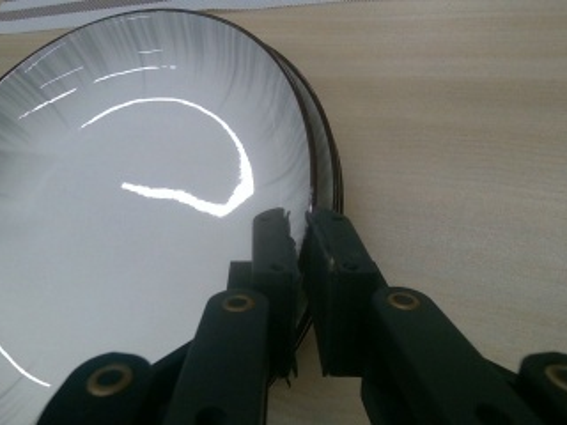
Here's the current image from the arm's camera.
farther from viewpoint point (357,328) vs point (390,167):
point (390,167)
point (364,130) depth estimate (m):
0.174
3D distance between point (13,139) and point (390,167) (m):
0.183
